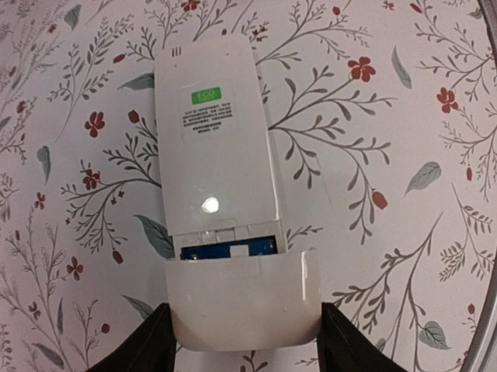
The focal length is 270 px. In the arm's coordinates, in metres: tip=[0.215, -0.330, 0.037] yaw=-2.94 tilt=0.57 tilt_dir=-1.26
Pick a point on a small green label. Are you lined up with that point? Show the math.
Small green label: at (210, 94)
Spot straight below the gripper: (247, 318)
Error right in the picture ≈ -0.020 m
Error up in the picture ≈ 0.099 m
Picture right, in the arm's axes = (cos(yaw), sin(yaw)) = (cos(-2.94), sin(-2.94)) = (-0.980, -0.200)
Picture up, in the arm's axes = (-sin(yaw), cos(yaw)) = (0.200, -0.980)
Move = error right · picture right + error up · picture up = -0.020 · (-0.980, -0.200) + 0.099 · (0.200, -0.980) = (0.039, -0.093) m
Goal = tip + move = (0.215, -0.330) + (0.039, -0.093) = (0.254, -0.423) m
Distance to move = √(0.039² + (-0.093)²) = 0.101 m
Lined up (within 0.02 m)? 0.101 ≥ 0.02, so no
